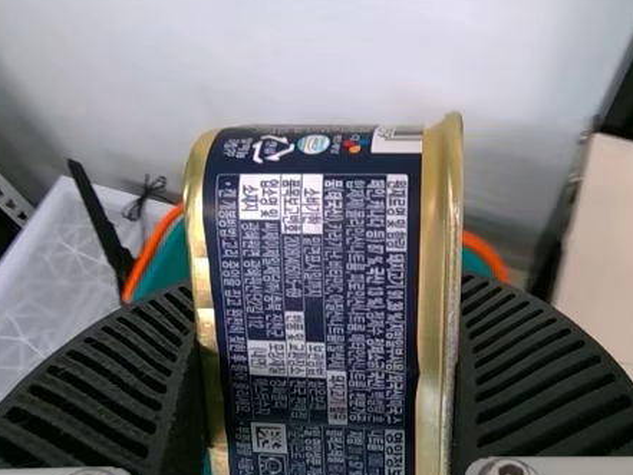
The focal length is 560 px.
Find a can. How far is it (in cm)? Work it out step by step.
Location: (323, 230)
Edges: (198, 340), (457, 340)
Apparent size = 457 − 198 = 259 px
Real size ≈ 4.7 cm
Depth = focal length × real size ÷ apparent size = 560 × 4.7 ÷ 259 = 10.2 cm
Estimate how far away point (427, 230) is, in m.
0.093
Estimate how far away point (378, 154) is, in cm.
9.3
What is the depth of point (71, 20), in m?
0.570
